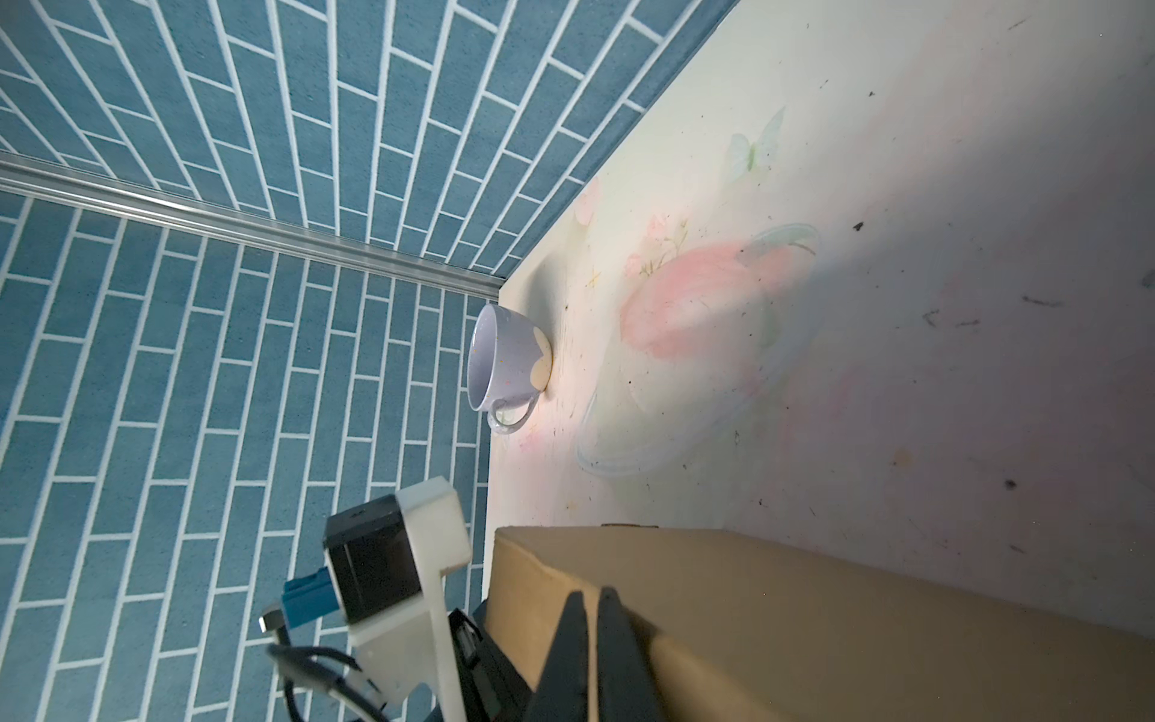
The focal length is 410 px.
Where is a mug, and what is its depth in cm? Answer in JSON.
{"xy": [511, 354], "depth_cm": 44.5}
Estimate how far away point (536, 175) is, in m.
0.511
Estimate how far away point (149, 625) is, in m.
0.488
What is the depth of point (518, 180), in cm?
52.1
